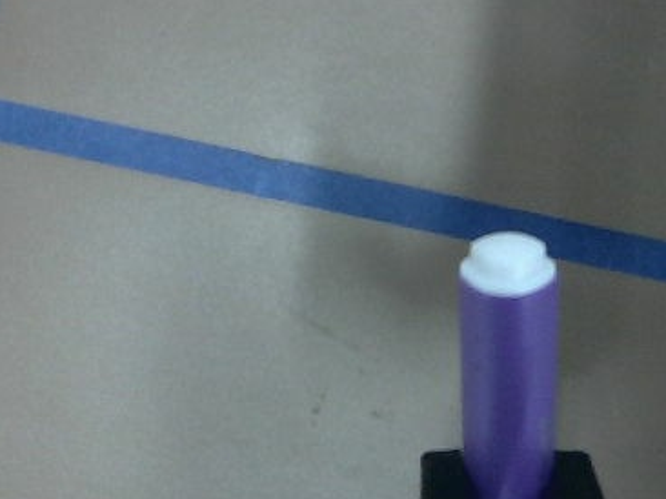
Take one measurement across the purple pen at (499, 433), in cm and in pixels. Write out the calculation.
Real size ≈ 1.6 cm
Edges: (464, 433), (554, 433)
Apparent size = 554 - 464 = 90 px
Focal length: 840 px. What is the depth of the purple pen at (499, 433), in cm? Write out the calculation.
Depth = focal length * real size / apparent size = 840 * 1.6 / 90 = 14.9 cm
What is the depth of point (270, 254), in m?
0.204
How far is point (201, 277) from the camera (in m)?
0.205
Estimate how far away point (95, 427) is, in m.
0.214
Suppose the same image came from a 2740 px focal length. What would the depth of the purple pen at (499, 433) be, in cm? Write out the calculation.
Depth = focal length * real size / apparent size = 2740 * 1.6 / 90 = 48.7 cm
